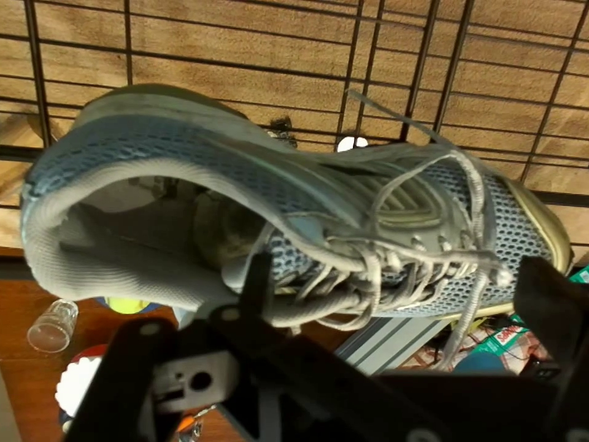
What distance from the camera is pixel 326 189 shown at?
0.561ft

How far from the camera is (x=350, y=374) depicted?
0.09 metres

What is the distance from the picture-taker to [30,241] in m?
0.15

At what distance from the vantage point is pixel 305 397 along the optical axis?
0.269 ft

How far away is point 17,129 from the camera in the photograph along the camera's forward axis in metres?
0.53

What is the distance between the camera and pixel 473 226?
20.6 cm

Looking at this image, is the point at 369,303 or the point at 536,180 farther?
the point at 536,180

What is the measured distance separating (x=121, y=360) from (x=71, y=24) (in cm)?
50.8

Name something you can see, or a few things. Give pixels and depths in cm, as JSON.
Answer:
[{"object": "shoe", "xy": [280, 159], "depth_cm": 18.0}]

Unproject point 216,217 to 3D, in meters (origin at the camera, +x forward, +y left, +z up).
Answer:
(0.189, 0.033, 0.001)

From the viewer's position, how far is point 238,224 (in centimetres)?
18.3

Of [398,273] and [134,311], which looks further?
[134,311]

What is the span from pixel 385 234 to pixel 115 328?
624 millimetres

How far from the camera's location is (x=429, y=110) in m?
0.56

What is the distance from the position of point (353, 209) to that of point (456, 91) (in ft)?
1.49

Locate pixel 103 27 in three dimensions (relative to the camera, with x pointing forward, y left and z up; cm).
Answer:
(49.8, 20.7, 21.1)

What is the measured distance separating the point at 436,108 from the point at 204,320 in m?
0.52

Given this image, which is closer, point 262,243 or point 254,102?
point 262,243
